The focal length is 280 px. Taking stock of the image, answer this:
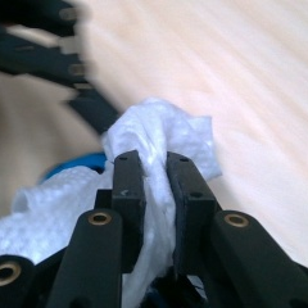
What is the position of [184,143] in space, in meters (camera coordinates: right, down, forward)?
(0.011, -0.004, 0.104)

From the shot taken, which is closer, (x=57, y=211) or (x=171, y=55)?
(x=57, y=211)

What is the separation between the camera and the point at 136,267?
0.08 metres

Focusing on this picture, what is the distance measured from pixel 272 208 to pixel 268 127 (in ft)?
0.15

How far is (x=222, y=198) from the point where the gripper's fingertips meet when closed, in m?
0.05

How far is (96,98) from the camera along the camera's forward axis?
123mm

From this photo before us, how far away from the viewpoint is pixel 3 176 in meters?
0.15

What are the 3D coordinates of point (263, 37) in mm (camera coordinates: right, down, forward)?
(71, -77, 192)

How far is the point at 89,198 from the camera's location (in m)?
0.09

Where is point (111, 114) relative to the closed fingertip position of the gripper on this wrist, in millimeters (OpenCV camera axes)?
(-16, -24, 13)

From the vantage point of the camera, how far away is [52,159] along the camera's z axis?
15.1 centimetres

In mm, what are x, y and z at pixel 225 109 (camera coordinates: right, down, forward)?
(41, -26, 167)

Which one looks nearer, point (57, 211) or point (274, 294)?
point (274, 294)

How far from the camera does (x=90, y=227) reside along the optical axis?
0.06 metres

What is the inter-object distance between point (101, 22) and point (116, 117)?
0.362 ft

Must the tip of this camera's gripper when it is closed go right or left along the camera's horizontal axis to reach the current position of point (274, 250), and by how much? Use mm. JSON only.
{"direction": "right", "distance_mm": 28}

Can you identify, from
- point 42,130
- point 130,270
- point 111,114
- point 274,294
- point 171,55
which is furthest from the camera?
point 171,55

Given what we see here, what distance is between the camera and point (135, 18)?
0.20m

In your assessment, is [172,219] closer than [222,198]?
Yes

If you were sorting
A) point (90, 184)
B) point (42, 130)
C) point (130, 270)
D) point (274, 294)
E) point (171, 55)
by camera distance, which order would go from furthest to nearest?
1. point (171, 55)
2. point (42, 130)
3. point (90, 184)
4. point (130, 270)
5. point (274, 294)

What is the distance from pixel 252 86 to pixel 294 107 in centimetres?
2.6

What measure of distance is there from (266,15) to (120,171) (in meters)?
0.18

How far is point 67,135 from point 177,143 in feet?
0.27

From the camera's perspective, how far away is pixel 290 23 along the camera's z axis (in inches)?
7.77

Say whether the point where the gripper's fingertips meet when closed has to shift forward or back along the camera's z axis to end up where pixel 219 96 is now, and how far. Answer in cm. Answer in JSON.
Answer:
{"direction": "forward", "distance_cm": 5.8}

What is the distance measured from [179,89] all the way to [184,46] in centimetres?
3.5

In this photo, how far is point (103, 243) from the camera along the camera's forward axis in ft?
0.19
